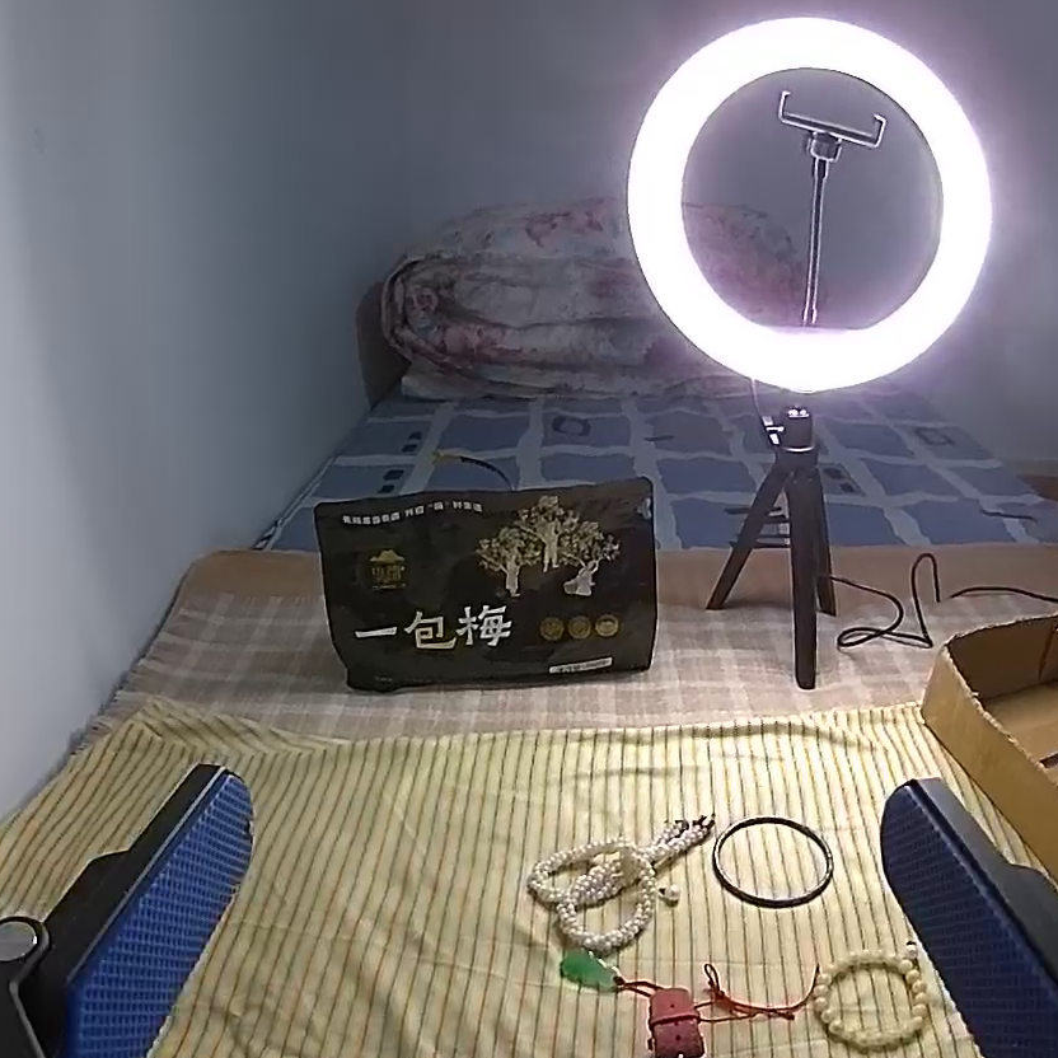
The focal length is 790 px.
<question>Adding atmospheric haze in post, where far objects fade toward gray, which of the red watch near (x=679, y=1051) or the tripod near (x=804, y=523) would fade more toward gray?</question>
<answer>the tripod</answer>
<question>Sweeping your gaze down the frame from its upper edge, which would you notice first, the tripod near (x=804, y=523) or the red watch near (x=679, y=1051)?</question>
<answer>the tripod</answer>
<question>If you pan a magnifier upward starting at the photo's bottom edge, which of the tripod near (x=804, y=523) or the red watch near (x=679, y=1051) does it pass over first?</question>
<answer>the red watch</answer>
<question>With col = int(2 * x / width), which index would the tripod near (x=804, y=523) get, column 1 or column 0?</question>
<answer>column 1</answer>
